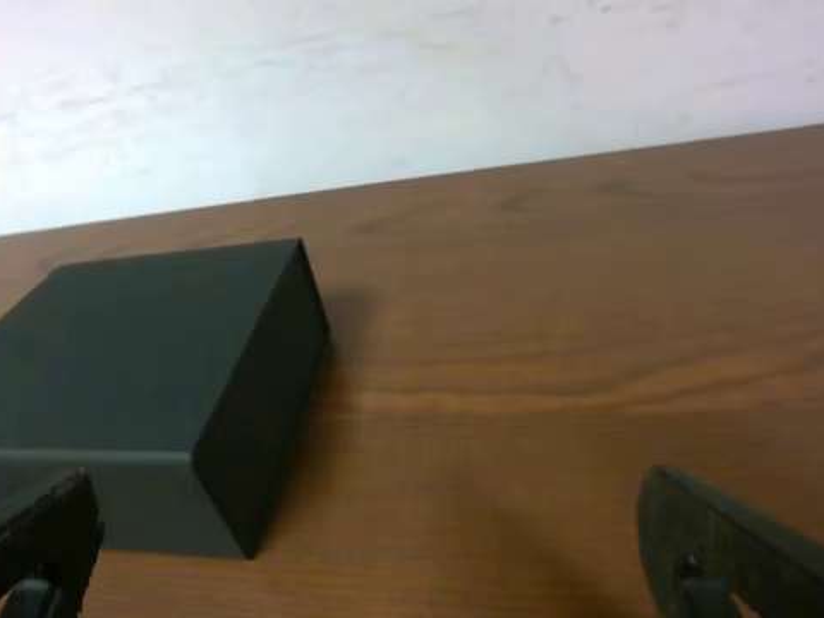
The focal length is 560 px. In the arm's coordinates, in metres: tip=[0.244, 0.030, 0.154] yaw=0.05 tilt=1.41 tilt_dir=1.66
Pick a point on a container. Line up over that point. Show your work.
Container: at (124, 378)
Going straight down, the gripper lands: below the image
Offset right in the image ≈ -0.145 m
Offset up in the image ≈ 0.157 m
Image right, in the arm's axes = (cos(yaw), sin(yaw)) = (cos(0.05), sin(0.05)) = (0.999, 0.050)
Image up, in the arm's axes = (-sin(yaw), cos(yaw)) = (-0.050, 0.999)
Move = offset right · image right + offset up · image up = -0.145 · (0.999, 0.050) + 0.157 · (-0.050, 0.999) = (-0.153, 0.150) m
Target = tip + move = (0.244, 0.030) + (-0.153, 0.150) = (0.091, 0.180) m
Distance to move = √((-0.153)² + 0.150²) = 0.214 m
Lined up to begin with (within 0.02 m)? 0.214 ≥ 0.02, so no
